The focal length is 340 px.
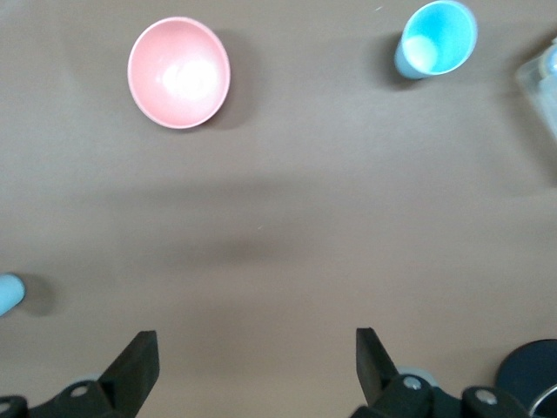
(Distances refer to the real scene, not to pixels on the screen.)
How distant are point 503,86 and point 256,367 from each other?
555 millimetres

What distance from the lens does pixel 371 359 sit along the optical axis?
0.402ft

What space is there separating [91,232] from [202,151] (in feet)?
0.747

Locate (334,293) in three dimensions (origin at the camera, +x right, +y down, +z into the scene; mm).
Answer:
(83, 127, 519)

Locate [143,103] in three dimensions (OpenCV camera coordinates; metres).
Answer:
(-0.184, -0.143, 0.447)

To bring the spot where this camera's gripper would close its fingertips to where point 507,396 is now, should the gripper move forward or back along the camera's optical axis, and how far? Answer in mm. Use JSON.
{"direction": "back", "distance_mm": 69}

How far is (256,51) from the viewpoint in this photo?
0.464 metres

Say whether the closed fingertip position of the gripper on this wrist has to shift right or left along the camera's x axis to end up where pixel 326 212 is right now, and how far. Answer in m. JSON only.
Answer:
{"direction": "right", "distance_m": 0.079}

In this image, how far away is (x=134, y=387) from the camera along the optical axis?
12.4 centimetres

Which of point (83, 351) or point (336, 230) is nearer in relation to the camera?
point (336, 230)

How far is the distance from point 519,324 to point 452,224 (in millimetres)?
189

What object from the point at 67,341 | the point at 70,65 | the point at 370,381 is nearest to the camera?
the point at 370,381

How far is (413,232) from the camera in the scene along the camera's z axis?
49.1 cm

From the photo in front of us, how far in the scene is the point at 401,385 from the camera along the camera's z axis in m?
0.103

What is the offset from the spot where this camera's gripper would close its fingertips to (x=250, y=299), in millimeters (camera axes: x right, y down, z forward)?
(-37, 81, 370)

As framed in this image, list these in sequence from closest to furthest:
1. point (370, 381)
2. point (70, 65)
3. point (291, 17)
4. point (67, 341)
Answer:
point (370, 381) < point (291, 17) < point (70, 65) < point (67, 341)

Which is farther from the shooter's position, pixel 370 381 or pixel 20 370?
pixel 20 370

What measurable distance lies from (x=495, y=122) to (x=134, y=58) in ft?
1.603

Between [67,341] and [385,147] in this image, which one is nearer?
[385,147]

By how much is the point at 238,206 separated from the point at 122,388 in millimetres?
398

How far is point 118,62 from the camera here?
484 millimetres

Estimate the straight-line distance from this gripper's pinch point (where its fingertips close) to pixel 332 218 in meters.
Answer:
0.348

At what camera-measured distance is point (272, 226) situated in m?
0.508

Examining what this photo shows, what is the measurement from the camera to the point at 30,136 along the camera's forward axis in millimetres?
516

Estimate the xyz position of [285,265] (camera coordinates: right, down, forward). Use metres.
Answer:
(0.007, 0.084, 0.518)

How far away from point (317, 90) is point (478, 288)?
375mm

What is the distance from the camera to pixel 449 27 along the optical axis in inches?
15.79
